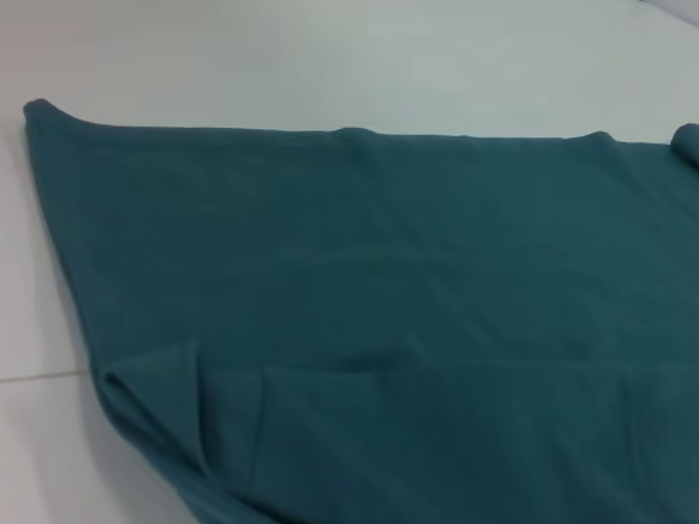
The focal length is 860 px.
**Question:** Tell which is farther away: the spot at pixel (46, 148) or the spot at pixel (671, 504).
**Answer:** spot at pixel (46, 148)

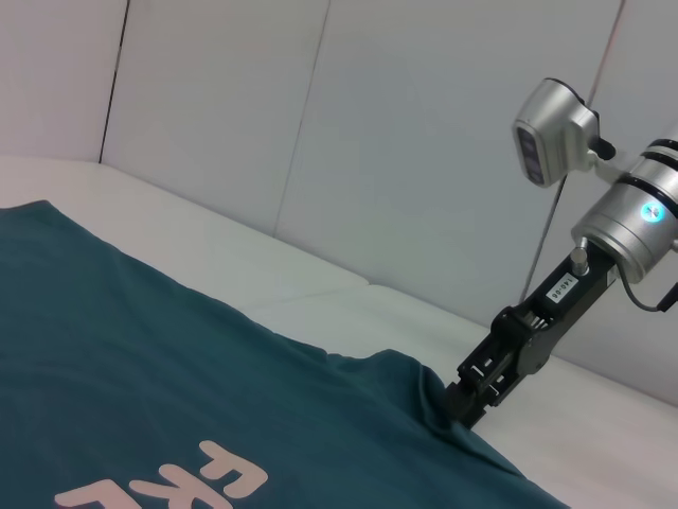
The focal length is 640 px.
**Question:** Tell which is farther away: the spot at pixel (459, 464) or the spot at pixel (196, 311).
**Answer:** spot at pixel (196, 311)

